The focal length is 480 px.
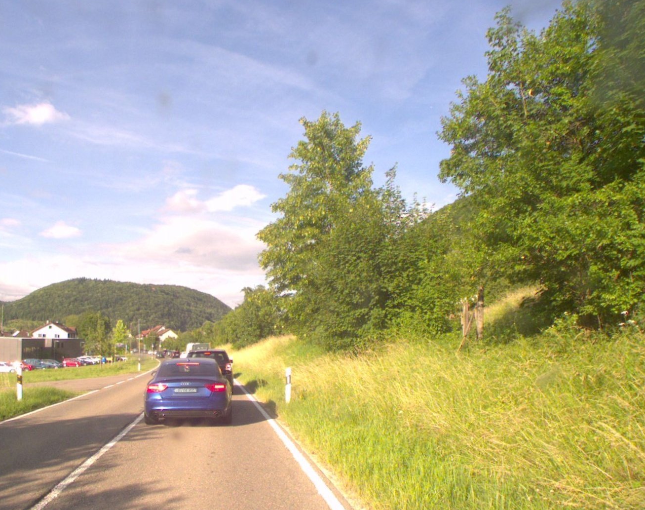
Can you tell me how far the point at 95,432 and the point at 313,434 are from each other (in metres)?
4.13

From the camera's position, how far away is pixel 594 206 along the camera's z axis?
996 centimetres

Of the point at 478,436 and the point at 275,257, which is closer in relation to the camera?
the point at 478,436

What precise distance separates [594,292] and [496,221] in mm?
1982

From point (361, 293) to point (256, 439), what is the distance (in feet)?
45.6

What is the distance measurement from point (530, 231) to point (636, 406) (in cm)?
366

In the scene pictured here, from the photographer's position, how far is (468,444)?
18.9ft

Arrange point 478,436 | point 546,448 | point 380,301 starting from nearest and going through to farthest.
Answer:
point 546,448
point 478,436
point 380,301

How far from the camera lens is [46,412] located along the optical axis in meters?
10.3

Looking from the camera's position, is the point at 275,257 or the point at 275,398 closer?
the point at 275,398

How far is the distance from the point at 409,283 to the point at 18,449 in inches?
665

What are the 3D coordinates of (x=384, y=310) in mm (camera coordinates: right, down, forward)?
(2332, 2295, 20276)

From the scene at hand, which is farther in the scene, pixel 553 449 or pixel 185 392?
pixel 185 392

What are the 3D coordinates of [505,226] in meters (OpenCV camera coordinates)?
(3.18, -0.41, 9.95)

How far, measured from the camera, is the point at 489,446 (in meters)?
6.04

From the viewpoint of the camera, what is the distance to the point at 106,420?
30.7 feet

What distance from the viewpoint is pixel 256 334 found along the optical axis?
58.4 metres

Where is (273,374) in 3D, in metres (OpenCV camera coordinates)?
(-2.39, 5.59, 22.42)

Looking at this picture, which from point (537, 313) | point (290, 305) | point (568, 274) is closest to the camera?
point (568, 274)

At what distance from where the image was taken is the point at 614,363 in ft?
23.1

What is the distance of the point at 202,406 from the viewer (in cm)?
852

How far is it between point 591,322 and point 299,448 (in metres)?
6.65

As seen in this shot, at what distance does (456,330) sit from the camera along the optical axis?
62.8ft
